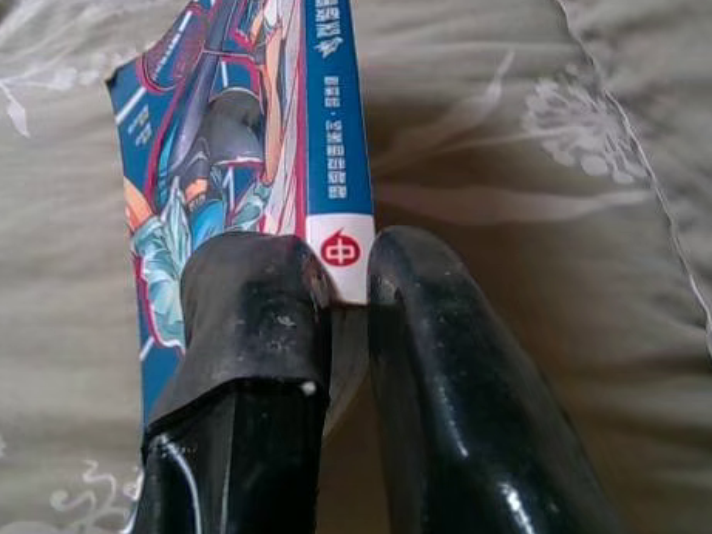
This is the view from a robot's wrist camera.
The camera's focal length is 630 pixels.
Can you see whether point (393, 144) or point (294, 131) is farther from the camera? point (393, 144)
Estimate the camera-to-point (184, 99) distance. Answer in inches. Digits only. 9.3
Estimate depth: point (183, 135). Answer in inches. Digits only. 9.0
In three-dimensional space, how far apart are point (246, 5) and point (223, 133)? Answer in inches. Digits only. 1.8
